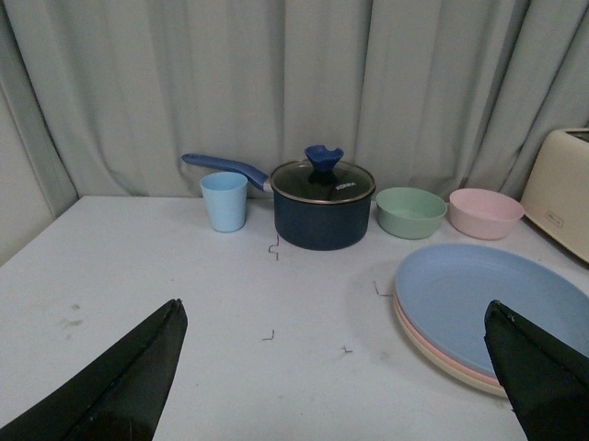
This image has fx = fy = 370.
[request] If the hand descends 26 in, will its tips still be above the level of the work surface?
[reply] No
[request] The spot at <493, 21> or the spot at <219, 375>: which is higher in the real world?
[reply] The spot at <493, 21>
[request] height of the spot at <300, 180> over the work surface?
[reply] About 3.6 in
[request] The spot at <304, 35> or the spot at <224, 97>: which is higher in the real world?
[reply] The spot at <304, 35>
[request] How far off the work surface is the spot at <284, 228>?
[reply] About 0.9 in
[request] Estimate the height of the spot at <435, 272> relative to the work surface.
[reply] About 0.7 in
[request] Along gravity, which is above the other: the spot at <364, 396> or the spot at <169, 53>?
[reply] The spot at <169, 53>
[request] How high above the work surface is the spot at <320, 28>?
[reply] About 11.9 in
